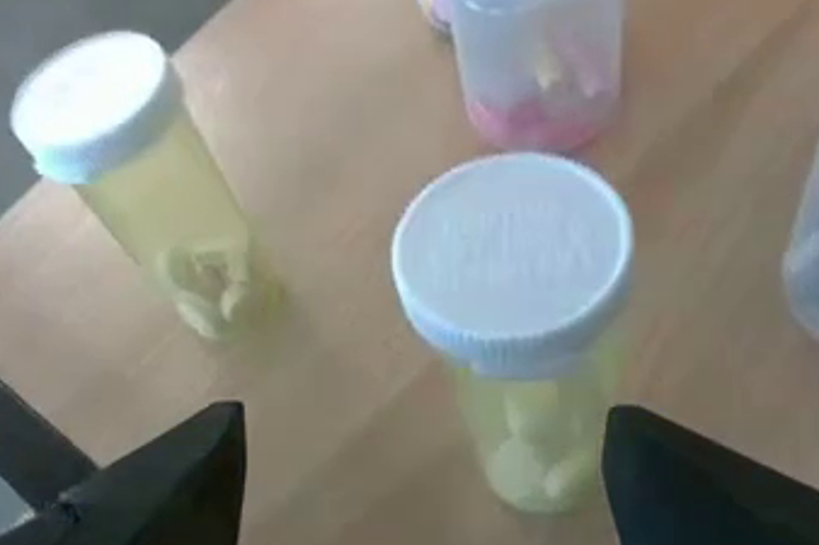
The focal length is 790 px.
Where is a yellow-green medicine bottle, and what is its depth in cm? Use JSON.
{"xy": [107, 132], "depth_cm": 11.8}
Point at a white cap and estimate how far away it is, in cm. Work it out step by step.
Location: (512, 250)
Edge pixels: (393, 265), (628, 265)
Apparent size = 628 - 393 = 235 px
Real size ≈ 2.6 cm
Depth = focal length × real size / apparent size = 790 × 2.6 / 235 = 8.7 cm
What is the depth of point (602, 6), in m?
0.152
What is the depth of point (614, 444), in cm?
10.3
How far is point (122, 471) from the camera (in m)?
0.081
